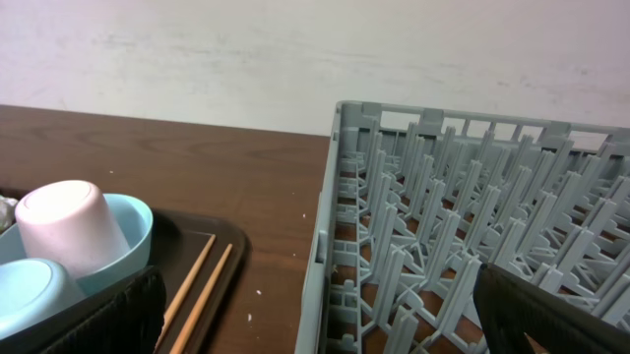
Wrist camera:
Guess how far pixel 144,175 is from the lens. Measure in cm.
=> Maybe 45.4 cm.
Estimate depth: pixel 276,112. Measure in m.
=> Estimated at 0.600 m.
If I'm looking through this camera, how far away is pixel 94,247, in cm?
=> It's roughly 26.1 cm from the lens.
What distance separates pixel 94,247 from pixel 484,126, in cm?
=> It's about 53.4 cm.
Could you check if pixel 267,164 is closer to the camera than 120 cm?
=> Yes
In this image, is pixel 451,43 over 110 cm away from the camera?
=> No
